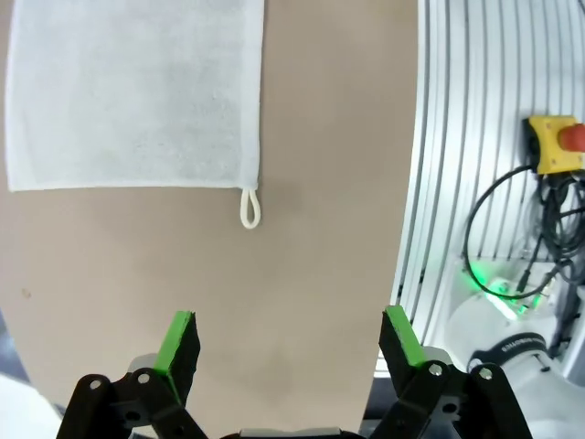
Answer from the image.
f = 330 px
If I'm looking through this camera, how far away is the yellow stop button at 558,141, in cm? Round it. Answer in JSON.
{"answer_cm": 33}
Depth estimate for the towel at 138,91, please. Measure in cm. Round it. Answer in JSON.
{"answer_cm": 28}
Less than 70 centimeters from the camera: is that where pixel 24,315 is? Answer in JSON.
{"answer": true}
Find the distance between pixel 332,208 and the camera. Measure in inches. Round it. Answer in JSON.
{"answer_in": 12}
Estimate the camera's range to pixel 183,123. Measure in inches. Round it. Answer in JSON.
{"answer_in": 11}
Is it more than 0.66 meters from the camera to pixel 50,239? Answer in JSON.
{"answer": false}
